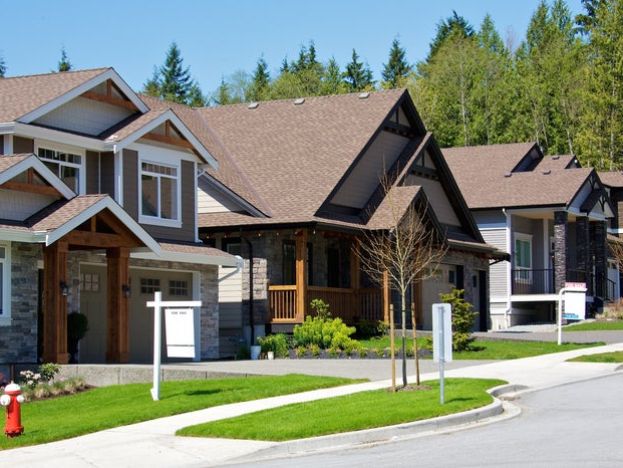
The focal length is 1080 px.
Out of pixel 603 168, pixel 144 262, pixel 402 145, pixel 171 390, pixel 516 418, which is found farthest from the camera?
pixel 603 168

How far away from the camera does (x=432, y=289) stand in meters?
37.5

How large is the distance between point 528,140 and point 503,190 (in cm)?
2655

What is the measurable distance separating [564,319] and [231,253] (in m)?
18.4

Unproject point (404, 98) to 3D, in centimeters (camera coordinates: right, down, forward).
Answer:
(320, -463, 3701)

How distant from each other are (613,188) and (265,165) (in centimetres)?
2570

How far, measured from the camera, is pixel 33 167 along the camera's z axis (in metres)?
23.8

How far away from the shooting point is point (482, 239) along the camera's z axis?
135ft

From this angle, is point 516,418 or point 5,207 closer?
point 516,418

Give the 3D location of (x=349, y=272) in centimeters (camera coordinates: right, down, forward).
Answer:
(122, 123, 3442)

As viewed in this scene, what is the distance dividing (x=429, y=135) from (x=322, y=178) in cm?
605

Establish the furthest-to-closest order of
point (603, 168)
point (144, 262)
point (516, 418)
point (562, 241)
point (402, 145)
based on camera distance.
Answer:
point (603, 168) → point (562, 241) → point (402, 145) → point (144, 262) → point (516, 418)

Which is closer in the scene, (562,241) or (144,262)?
(144,262)

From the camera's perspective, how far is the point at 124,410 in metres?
18.6

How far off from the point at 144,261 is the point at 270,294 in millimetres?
5228

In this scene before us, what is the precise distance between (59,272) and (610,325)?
2420 cm

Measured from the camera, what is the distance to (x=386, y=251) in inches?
1250

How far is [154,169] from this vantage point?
29003 mm

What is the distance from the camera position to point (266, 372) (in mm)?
23584

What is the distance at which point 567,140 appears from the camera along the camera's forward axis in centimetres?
7332

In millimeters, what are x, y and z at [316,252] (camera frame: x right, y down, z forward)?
(157, 583, 33847)

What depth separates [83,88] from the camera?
26831mm

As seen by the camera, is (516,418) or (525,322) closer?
(516,418)
